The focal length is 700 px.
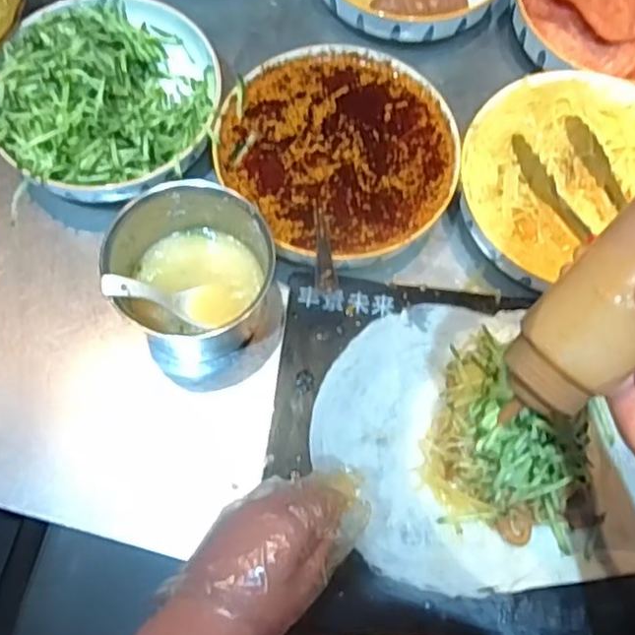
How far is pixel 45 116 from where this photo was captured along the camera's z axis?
2.099 ft

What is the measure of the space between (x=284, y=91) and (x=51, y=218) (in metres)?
0.262

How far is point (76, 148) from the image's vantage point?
62.9 centimetres

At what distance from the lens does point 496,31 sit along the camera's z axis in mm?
791

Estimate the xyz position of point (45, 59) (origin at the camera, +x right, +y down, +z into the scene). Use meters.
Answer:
(-0.252, -0.239, 0.640)

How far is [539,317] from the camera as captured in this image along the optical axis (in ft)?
1.343

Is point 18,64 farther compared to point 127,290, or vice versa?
point 18,64

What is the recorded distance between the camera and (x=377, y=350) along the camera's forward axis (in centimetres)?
62.0

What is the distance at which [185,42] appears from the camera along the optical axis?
28.27 inches

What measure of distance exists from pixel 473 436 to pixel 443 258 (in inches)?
7.86

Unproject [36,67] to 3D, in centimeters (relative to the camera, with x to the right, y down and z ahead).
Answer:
(-26.0, -23.2, 64.1)

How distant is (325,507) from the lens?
1.445 feet

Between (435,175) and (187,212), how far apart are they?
0.759 ft

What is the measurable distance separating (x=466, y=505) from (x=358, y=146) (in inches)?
13.39

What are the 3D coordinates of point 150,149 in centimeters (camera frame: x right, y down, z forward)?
(-15.9, -16.0, 65.8)

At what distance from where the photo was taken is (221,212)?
62.4 centimetres

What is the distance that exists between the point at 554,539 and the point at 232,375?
12.12 inches

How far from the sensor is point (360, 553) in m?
0.559

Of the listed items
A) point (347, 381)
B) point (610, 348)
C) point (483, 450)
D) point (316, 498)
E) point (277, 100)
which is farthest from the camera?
point (277, 100)

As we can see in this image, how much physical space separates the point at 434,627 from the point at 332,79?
50.4cm

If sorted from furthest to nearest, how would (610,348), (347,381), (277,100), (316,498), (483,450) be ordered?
(277,100) > (347,381) > (483,450) > (316,498) > (610,348)

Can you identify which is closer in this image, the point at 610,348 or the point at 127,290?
the point at 610,348

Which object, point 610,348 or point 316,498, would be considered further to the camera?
point 316,498
